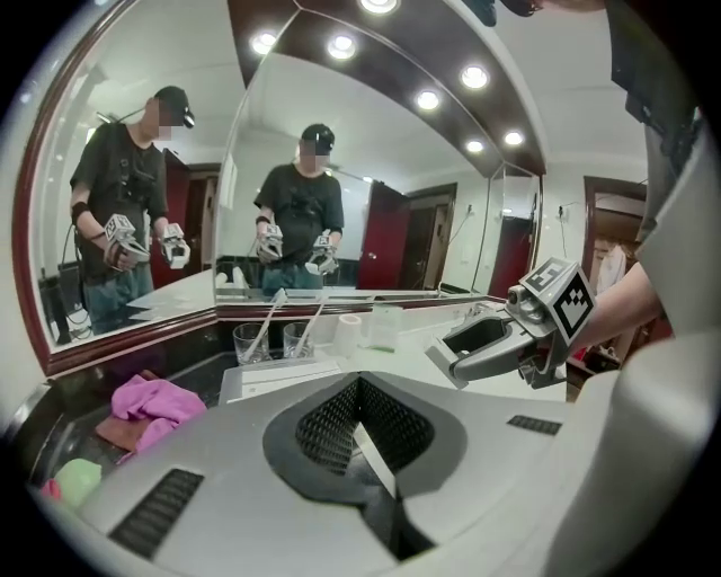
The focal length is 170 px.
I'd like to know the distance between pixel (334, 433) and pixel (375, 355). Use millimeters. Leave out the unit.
435
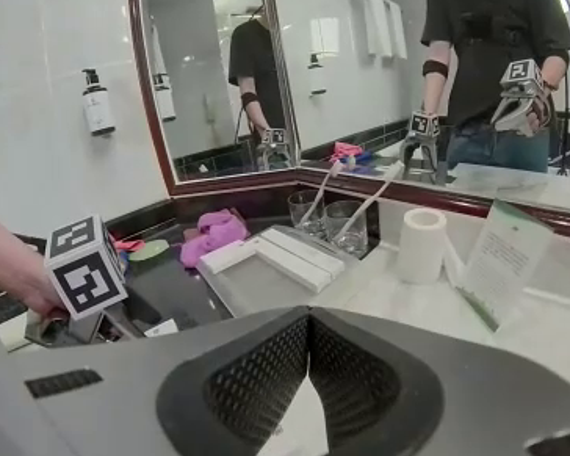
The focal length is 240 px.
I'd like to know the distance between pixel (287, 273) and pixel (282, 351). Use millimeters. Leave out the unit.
265
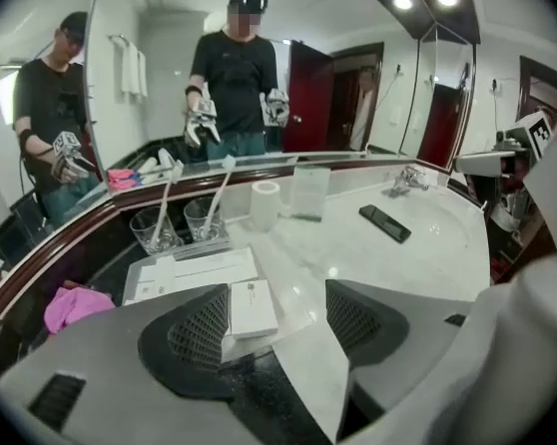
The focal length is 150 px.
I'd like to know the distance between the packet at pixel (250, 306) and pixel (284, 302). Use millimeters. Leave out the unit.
79
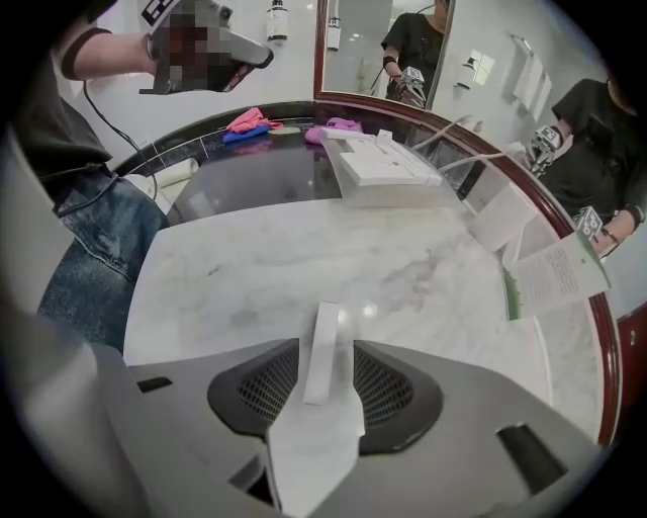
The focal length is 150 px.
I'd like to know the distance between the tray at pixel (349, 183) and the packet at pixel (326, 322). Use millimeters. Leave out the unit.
154
